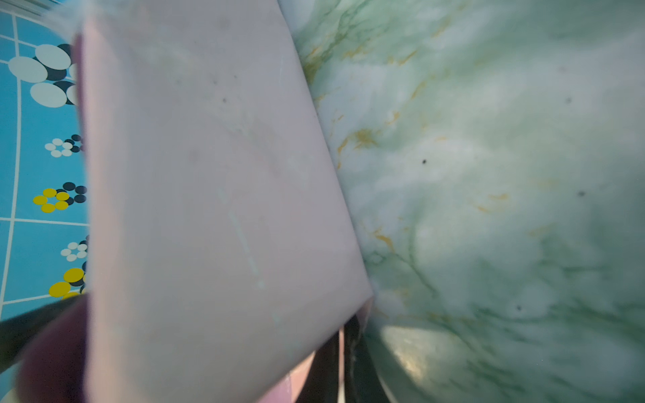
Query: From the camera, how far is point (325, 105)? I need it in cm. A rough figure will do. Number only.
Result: 12
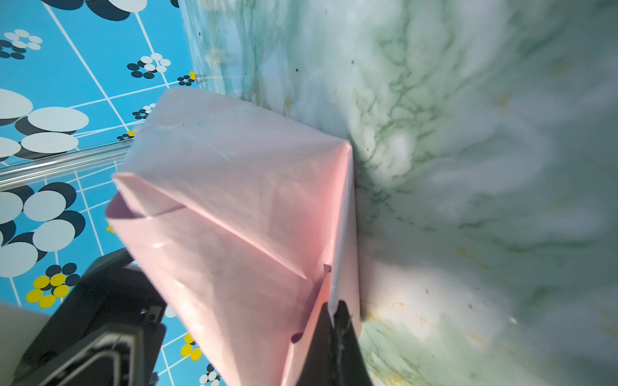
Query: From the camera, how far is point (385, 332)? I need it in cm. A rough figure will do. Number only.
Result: 13
